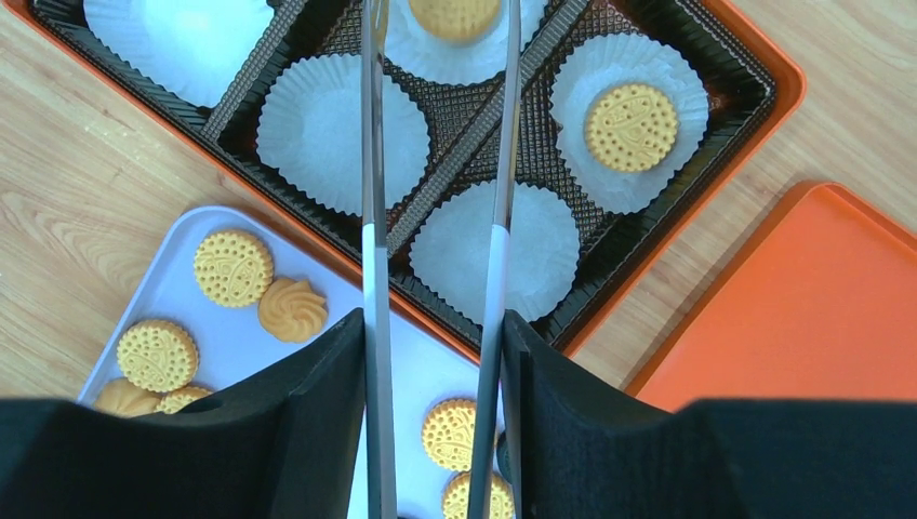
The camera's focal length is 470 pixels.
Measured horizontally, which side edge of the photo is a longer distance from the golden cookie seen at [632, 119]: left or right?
Left
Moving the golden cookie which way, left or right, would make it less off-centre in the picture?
Left
